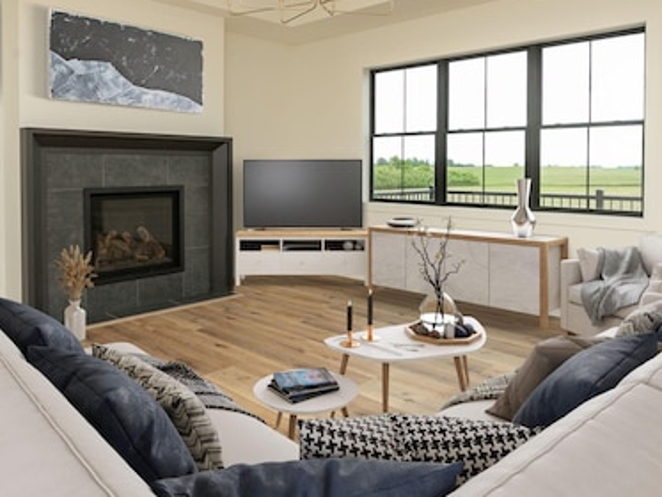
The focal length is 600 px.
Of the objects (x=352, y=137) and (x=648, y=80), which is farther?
(x=352, y=137)

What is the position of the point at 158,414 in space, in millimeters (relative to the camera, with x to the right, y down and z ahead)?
(-309, 295, 1072)

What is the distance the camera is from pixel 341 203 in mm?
6019

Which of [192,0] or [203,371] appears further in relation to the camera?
[192,0]

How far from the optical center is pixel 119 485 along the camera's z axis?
606mm

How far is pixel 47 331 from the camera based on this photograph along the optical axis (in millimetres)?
1462

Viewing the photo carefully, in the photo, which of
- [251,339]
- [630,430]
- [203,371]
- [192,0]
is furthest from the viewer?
[192,0]

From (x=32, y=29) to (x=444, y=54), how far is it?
3.51 meters

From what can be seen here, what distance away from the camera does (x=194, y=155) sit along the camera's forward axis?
5520 millimetres

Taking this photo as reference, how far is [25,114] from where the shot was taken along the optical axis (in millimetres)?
4388

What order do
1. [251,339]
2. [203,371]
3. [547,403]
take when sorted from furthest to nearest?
[251,339] → [203,371] → [547,403]

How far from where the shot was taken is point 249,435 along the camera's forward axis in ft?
5.70

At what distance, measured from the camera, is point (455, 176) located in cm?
571

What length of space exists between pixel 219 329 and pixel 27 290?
1.50m

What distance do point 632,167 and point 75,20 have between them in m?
4.45

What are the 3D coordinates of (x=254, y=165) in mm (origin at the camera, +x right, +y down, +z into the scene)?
(-776, -836, 5936)

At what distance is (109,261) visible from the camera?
501cm

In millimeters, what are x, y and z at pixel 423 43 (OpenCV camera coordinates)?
(872, -1955, 5602)

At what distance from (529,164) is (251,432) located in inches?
161

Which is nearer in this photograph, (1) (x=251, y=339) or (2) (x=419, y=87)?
(1) (x=251, y=339)

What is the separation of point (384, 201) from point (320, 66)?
1.71 meters

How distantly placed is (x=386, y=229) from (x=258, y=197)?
4.41ft

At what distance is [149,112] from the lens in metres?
5.15
